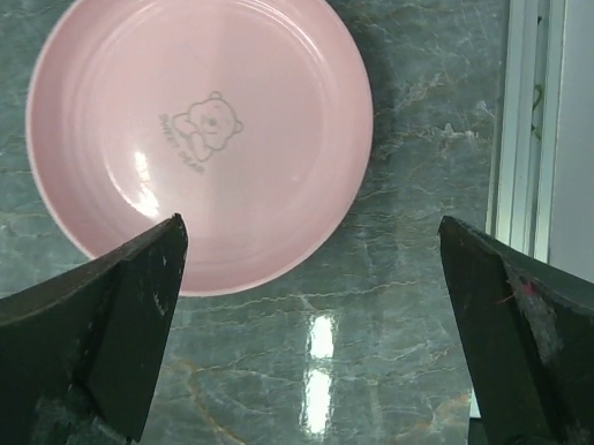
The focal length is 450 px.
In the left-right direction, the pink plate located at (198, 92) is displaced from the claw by 7 cm left.
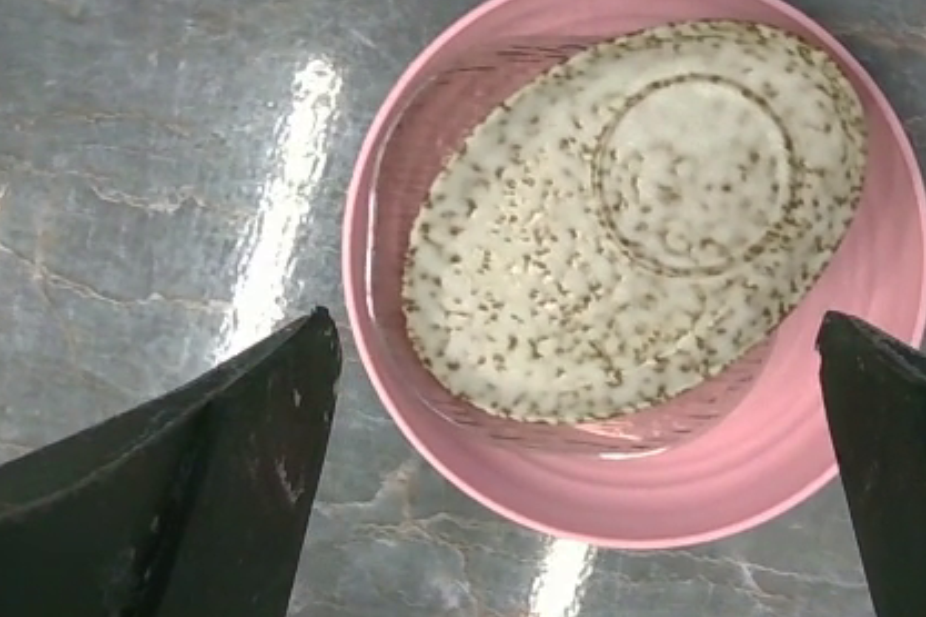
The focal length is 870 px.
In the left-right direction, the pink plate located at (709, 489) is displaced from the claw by 5 cm right.
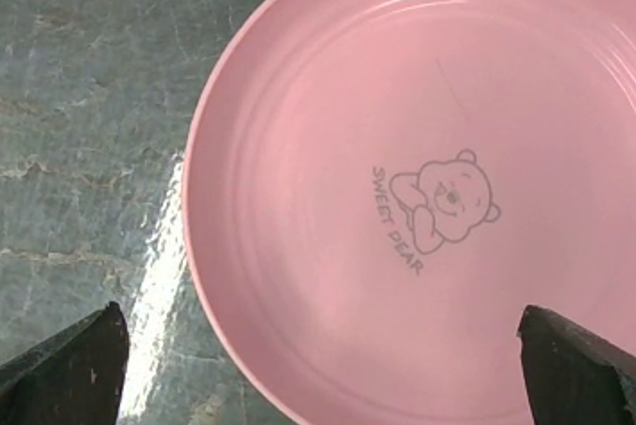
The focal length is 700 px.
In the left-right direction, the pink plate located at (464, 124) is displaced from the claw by 5 cm right.
